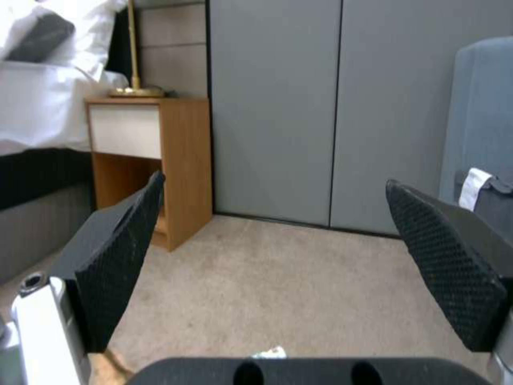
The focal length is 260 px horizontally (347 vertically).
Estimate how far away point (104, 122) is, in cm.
100.8
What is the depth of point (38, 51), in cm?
98.0
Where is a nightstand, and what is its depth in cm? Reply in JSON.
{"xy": [141, 137], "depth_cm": 95.0}
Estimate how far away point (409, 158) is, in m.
1.015
